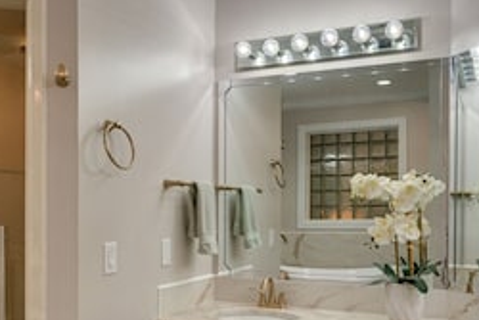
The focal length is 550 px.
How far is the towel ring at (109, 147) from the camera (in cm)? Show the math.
Opposite edges: (106, 119), (128, 170)
Actual size: about 22.7 cm
Apparent size = sqrt((128 - 106)^2 + (170 - 119)^2) = 56 px
Depth = focal length * actual size / apparent size = 550 * 22.7 / 56 = 222.9 cm
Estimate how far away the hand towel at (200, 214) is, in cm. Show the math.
Opposite edges: (199, 182), (202, 255)
Actual size: about 36.7 cm
Apparent size = sqrt((202 - 199)^2 + (255 - 182)^2) = 73 px
Depth = focal length * actual size / apparent size = 550 * 36.7 / 73 = 276.5 cm
